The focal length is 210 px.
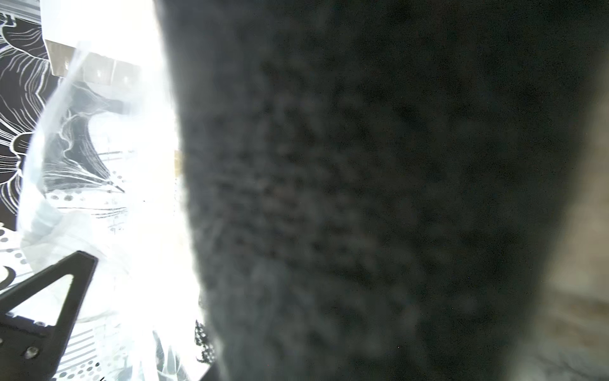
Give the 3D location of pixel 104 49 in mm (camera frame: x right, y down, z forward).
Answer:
(-394, -264, 426)

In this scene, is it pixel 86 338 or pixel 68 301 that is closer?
pixel 68 301

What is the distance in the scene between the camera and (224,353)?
0.221 feet

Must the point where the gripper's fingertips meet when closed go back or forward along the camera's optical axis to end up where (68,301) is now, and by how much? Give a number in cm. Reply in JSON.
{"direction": "forward", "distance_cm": 7.6}

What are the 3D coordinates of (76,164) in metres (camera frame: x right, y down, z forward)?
(-0.606, -0.066, 0.573)

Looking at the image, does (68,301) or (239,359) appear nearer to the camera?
(239,359)

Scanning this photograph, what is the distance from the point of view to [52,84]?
541mm

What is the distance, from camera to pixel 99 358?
61.8 centimetres

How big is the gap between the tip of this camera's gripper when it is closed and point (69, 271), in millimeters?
203

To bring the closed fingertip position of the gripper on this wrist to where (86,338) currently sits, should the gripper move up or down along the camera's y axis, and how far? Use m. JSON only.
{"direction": "down", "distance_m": 0.336}

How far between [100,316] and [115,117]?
0.541 m

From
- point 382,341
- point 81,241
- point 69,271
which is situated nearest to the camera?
point 382,341

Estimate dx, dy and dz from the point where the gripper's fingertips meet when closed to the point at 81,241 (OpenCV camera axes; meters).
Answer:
(-0.604, 0.080, 0.490)

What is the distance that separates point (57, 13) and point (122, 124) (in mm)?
296

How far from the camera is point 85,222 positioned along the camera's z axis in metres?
0.589

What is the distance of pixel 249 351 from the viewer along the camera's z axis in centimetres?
6.5

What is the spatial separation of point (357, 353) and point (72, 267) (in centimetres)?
23.2

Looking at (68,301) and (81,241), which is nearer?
(68,301)

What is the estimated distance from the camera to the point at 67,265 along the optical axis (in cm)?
17.1

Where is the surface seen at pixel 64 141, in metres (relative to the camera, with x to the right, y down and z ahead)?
(-0.620, -0.120, 0.557)

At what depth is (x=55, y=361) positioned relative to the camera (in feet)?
0.523

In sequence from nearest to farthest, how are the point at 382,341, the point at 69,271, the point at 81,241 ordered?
the point at 382,341
the point at 69,271
the point at 81,241

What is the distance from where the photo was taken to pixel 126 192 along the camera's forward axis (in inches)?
25.50

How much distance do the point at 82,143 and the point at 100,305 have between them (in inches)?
16.96

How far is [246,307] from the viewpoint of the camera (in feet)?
0.230

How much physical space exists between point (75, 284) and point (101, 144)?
0.611 metres
